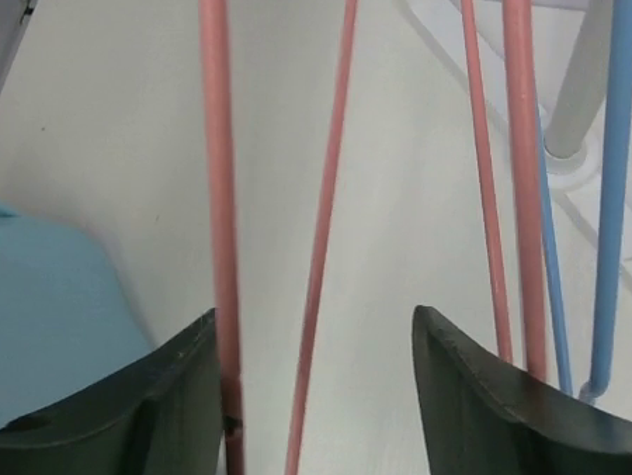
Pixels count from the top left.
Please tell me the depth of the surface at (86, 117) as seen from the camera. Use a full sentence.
Seen from the camera, the surface at (86, 117) lies at a depth of 0.498 meters.
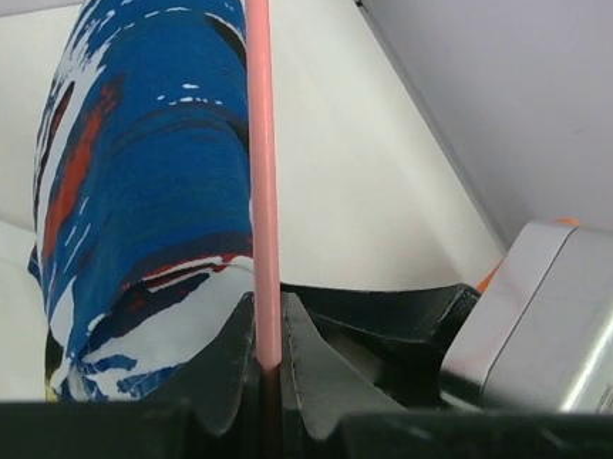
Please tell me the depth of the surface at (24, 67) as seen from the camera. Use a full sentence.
Seen from the camera, the surface at (24, 67) lies at a depth of 0.533 meters.
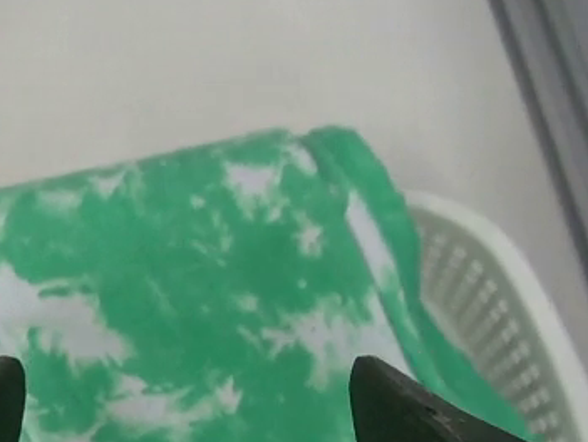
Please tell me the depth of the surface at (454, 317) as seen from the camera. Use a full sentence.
Seen from the camera, the surface at (454, 317) lies at a depth of 0.402 meters.
